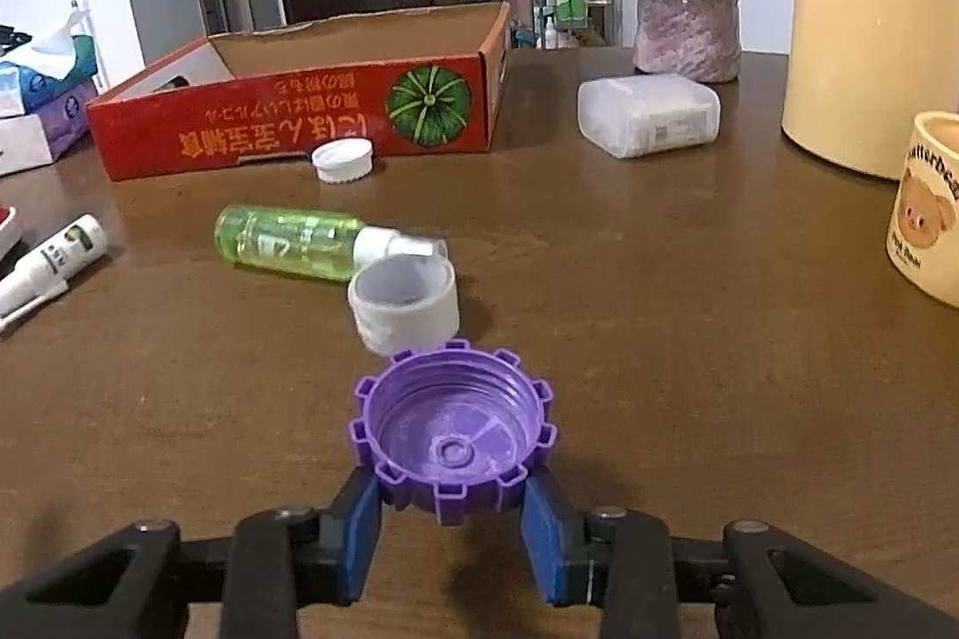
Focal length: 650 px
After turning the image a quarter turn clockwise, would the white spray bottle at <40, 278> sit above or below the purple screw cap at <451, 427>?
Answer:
above
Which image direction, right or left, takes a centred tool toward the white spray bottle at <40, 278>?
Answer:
left
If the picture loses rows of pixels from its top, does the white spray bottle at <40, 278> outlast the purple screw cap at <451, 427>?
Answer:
no
